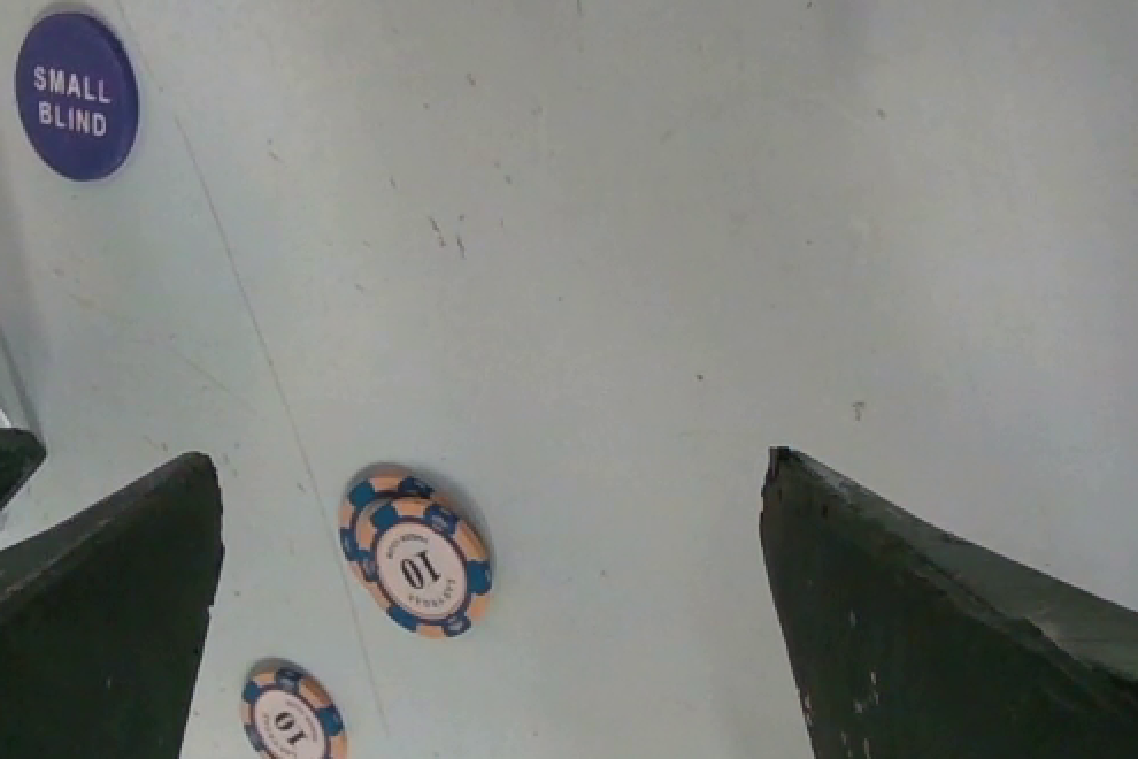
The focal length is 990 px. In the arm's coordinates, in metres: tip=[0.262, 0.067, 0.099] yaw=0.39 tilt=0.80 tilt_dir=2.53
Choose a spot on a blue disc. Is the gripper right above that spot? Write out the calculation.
Blue disc: at (74, 67)
Where the gripper would land: (677, 351)
Gap right in the image ~ -0.180 m
Gap up in the image ~ 0.065 m
Image right, in the arm's axes = (cos(yaw), sin(yaw)) = (cos(0.39), sin(0.39)) = (0.925, 0.380)
Image up, in the arm's axes = (-sin(yaw), cos(yaw)) = (-0.380, 0.925)
Move = gap right * image right + gap up * image up = -0.180 * (0.925, 0.380) + 0.065 * (-0.380, 0.925) = (-0.191, -0.008) m
New position = tip + move = (0.262, 0.067) + (-0.191, -0.008) = (0.071, 0.059) m
Distance to move = sqrt((-0.191)**2 + (-0.008)**2) = 0.191 m
Lined up (within 0.02 m)? 0.191 >= 0.02, so no
